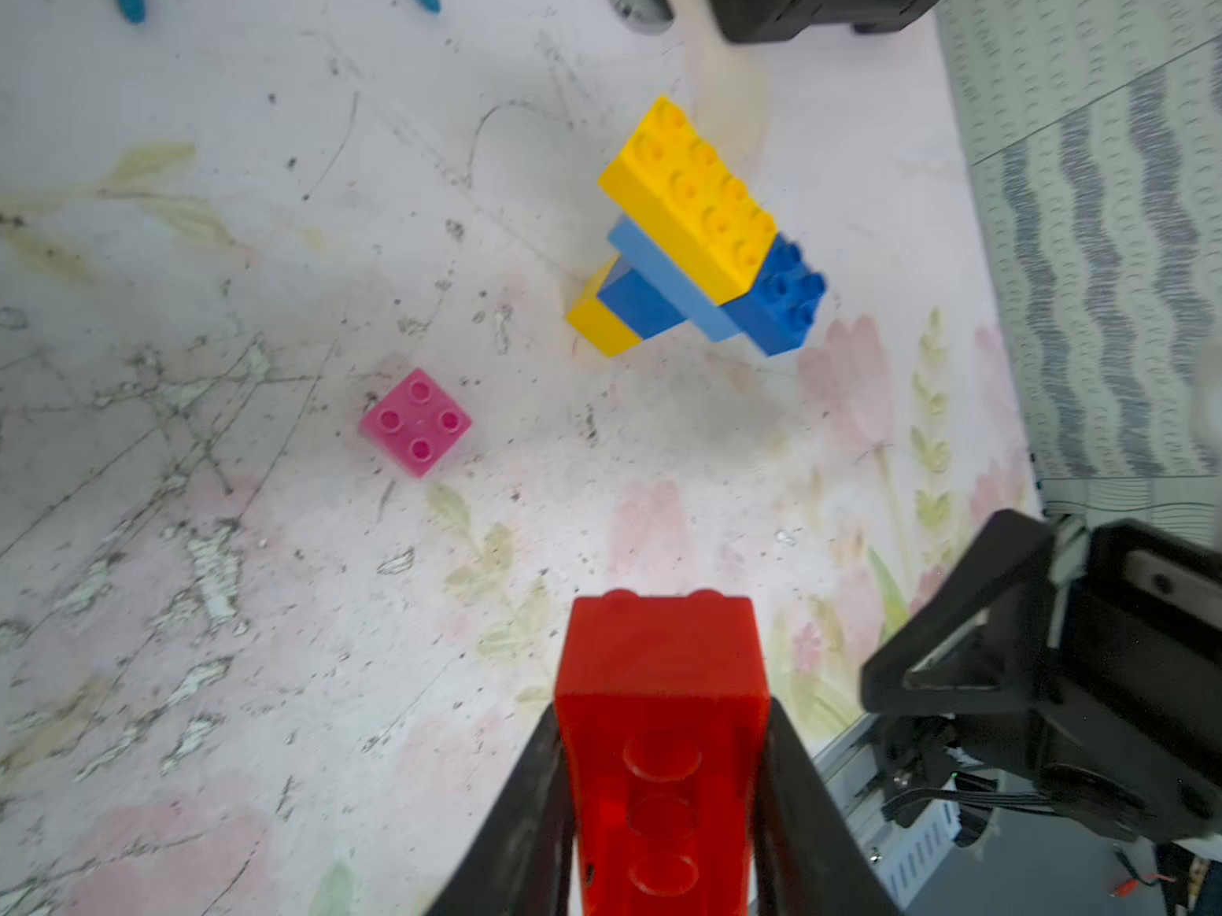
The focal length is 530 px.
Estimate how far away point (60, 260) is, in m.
0.182
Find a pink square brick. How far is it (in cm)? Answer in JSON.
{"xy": [418, 422], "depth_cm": 22.0}
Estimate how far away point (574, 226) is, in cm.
29.0
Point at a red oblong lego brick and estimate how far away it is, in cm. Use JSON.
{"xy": [659, 697], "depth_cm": 7.5}
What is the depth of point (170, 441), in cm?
19.3
